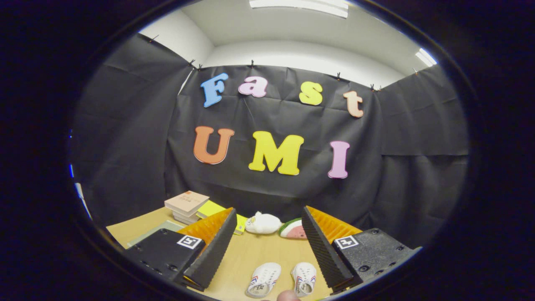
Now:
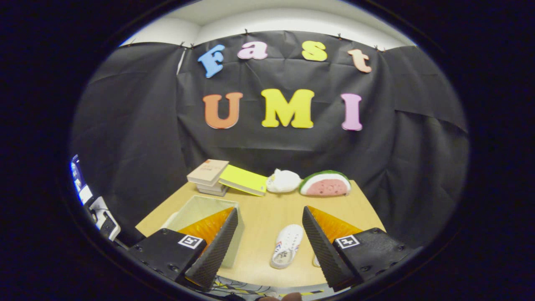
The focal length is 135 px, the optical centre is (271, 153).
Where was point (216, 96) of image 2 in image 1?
[209, 129]
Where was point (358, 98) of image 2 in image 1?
[347, 145]
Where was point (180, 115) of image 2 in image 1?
[170, 139]
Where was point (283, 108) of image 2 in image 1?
[272, 153]
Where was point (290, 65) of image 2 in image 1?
[285, 107]
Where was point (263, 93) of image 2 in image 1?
[255, 134]
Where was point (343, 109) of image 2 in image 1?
[330, 157]
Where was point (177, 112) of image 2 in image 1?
[168, 135]
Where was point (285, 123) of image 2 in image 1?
[271, 169]
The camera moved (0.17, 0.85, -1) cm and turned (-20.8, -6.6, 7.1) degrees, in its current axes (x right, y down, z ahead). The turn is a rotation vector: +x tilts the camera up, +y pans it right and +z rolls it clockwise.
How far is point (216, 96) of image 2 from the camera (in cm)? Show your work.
In image 1: (209, 129)
Lens distortion: too large to triangulate
Depth ~ 89.0 cm
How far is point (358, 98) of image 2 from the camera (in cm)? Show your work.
In image 1: (347, 145)
Lens distortion: too large to triangulate
Depth ~ 69.2 cm
